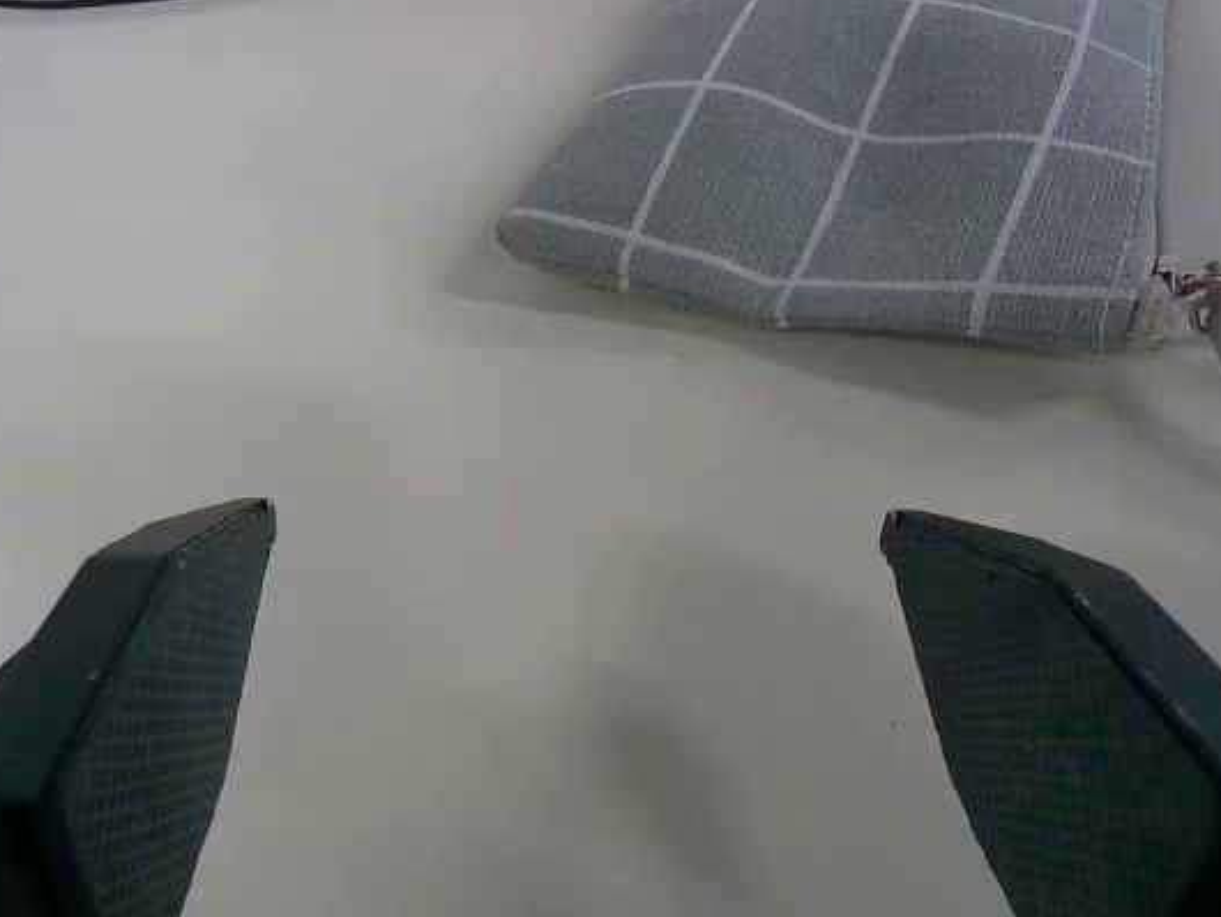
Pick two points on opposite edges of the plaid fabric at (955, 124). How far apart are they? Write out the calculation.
Real size ≈ 12.8 cm
Opposite edges: (598, 99), (1158, 139)
Size in the image = √((1158 - 598)² + (139 - 99)²) = 561 px
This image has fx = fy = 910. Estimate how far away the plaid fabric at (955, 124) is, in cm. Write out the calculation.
Distance from the camera = focal length × real size / size in the image = 910 × 12.8 / 561 = 20.8 cm
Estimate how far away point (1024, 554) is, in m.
0.080
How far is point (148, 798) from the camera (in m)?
0.068
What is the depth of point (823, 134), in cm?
21.1
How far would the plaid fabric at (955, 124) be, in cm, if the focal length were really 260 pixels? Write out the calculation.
Distance from the camera = focal length × real size / size in the image = 260 × 12.8 / 561 = 5.9 cm
